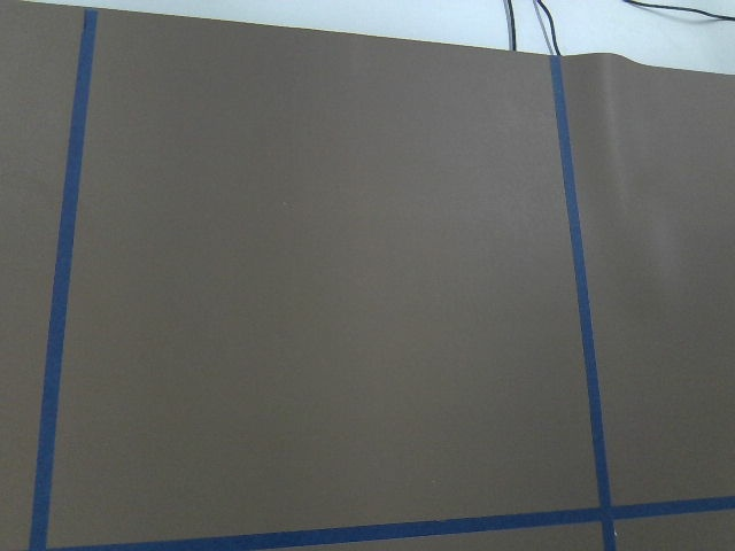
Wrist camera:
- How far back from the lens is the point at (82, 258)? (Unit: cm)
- 38.1 centimetres
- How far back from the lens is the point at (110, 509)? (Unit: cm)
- 35.3 centimetres
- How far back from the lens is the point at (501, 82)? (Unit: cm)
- 47.5 centimetres
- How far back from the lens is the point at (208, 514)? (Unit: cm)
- 36.4 centimetres
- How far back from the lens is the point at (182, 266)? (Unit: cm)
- 39.3 centimetres
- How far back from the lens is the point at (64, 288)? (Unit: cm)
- 37.5 centimetres
